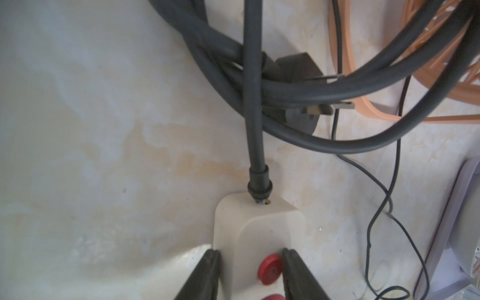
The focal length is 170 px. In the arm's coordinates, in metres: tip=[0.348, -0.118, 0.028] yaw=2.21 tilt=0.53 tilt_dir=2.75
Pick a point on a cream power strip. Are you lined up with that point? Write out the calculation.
Cream power strip: pixel (255, 234)
Going straight down, the gripper lands at: (246, 254)
Gap right in the image: about -0.001 m
Gap up in the image: about 0.019 m
Image right, in the arm's axes = (cos(yaw), sin(yaw)) = (cos(2.21), sin(2.21)) = (-0.597, 0.803)
Image up, in the arm's axes = (-sin(yaw), cos(yaw)) = (-0.803, -0.597)
Move = gap right * image right + gap up * image up = -0.001 * (-0.597, 0.803) + 0.019 * (-0.803, -0.597) = (-0.015, -0.012) m
New position = tip + move = (0.348, -0.118) + (-0.015, -0.012) = (0.333, -0.130) m
Length of the move = sqrt((-0.015)^2 + (-0.012)^2) = 0.019 m
Lined up (within 0.02 m)? 0.019 < 0.02, so yes
